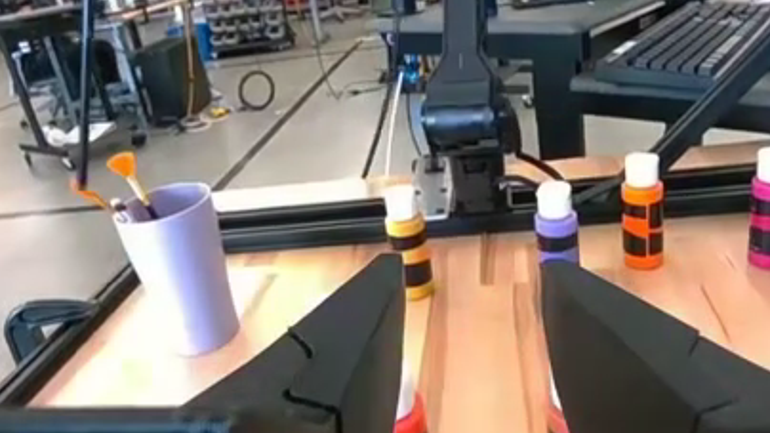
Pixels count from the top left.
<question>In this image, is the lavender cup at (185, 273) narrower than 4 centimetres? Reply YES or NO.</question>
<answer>NO</answer>
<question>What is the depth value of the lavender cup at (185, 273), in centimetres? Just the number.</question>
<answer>48.5</answer>
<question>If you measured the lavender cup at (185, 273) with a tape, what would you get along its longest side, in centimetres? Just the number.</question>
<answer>14.1</answer>
